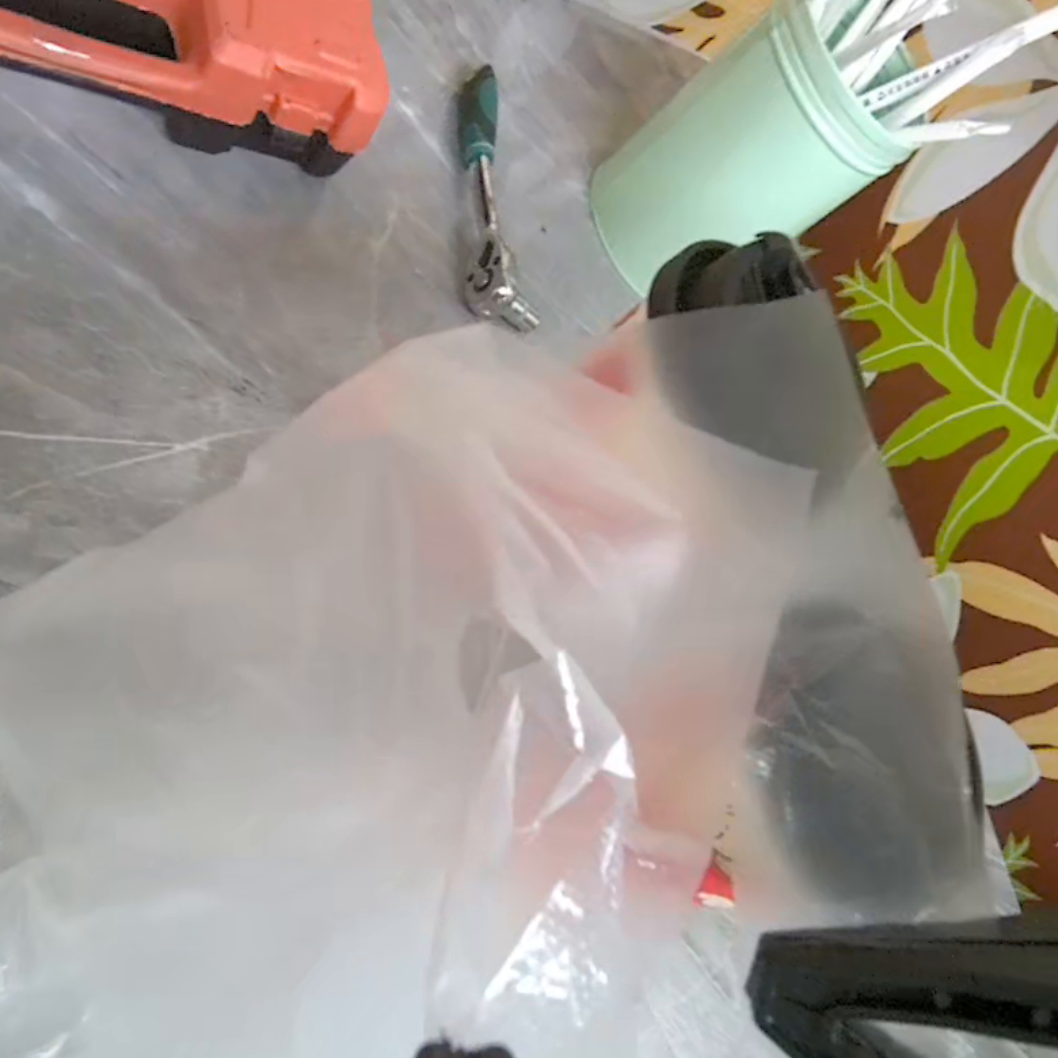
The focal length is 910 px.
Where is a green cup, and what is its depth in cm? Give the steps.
Location: (767, 147)
Edge pixels: (605, 245), (841, 79)
Size in the image = √((841 − 605)² + (245 − 79)²) = 289 px
True size ≈ 15.0 cm
Depth = focal length × true size / size in the image = 910 × 15.0 / 289 = 47.2 cm
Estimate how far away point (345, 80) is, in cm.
38.7
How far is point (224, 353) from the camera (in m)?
0.380
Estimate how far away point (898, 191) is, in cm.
71.9
